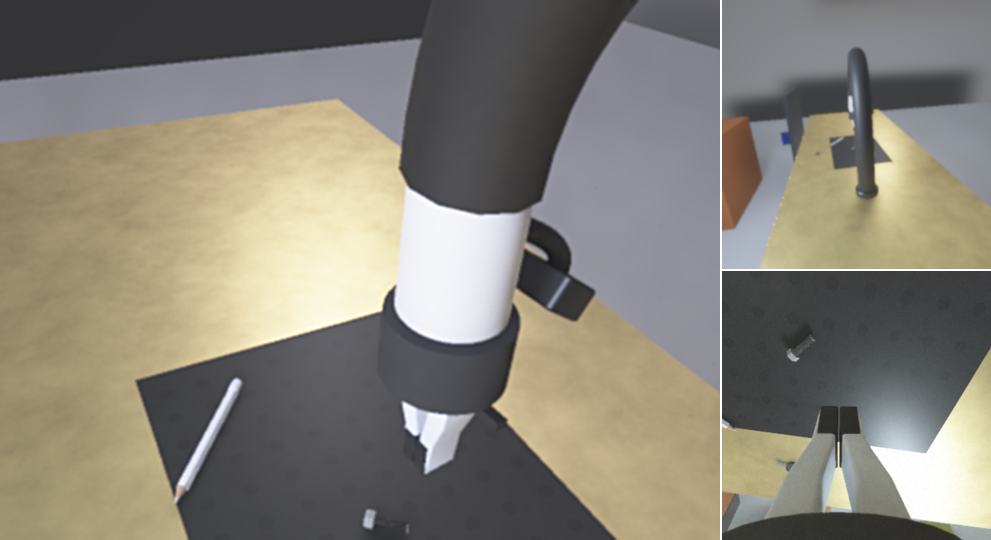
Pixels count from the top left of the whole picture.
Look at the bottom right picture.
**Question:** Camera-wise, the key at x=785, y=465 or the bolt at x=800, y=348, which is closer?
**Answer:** the bolt

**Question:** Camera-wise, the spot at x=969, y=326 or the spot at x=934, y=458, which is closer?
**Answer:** the spot at x=969, y=326

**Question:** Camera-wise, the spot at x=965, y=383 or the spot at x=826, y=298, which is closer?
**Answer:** the spot at x=826, y=298

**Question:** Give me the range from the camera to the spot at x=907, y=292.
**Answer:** 0.189 m

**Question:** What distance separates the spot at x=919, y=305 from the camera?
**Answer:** 0.196 m

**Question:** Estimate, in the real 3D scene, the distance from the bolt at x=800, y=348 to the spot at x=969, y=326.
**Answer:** 0.175 m

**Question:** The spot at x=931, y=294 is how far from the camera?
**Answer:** 0.191 m

